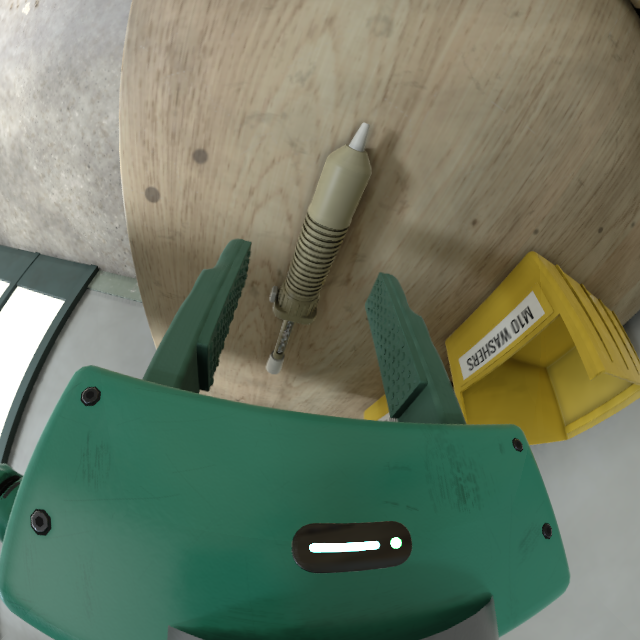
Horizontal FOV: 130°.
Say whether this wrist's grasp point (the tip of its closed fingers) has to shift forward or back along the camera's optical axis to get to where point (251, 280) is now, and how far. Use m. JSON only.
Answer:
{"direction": "forward", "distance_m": 0.096}

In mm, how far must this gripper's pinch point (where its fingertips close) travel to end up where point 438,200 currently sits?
107

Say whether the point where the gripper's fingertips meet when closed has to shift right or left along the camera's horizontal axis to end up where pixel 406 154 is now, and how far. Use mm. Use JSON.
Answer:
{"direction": "right", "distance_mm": 58}

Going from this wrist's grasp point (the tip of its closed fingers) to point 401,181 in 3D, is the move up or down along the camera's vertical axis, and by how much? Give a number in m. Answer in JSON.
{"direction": "up", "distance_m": 0.064}

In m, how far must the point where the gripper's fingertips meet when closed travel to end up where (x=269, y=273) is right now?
0.10

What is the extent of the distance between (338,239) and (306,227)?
0.071 feet

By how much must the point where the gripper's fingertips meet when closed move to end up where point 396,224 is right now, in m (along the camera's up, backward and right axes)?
(0.042, -0.047, 0.059)

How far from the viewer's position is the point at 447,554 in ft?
0.11

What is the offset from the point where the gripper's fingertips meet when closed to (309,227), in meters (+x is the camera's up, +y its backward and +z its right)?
(0.031, -0.027, -0.003)

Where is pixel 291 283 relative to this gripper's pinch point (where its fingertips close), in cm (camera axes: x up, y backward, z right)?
(0.0, -6.4, -1.7)

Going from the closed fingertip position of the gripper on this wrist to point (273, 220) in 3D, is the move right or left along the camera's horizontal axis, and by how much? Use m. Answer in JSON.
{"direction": "left", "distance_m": 0.029}

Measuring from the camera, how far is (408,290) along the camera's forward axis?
0.792 feet

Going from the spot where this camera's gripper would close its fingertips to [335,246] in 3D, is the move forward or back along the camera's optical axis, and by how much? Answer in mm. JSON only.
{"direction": "forward", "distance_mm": 38}

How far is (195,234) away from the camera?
20.2cm

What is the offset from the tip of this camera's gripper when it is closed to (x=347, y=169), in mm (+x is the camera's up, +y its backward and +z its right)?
(54, 7, 19)

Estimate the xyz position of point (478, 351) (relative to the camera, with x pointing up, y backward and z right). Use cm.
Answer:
(-2.9, -23.3, 14.8)

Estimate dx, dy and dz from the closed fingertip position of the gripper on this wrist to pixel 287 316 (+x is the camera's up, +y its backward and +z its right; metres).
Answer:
(-0.024, -0.083, -0.022)

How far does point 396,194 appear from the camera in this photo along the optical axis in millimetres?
173

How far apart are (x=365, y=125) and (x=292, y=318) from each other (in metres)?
0.15
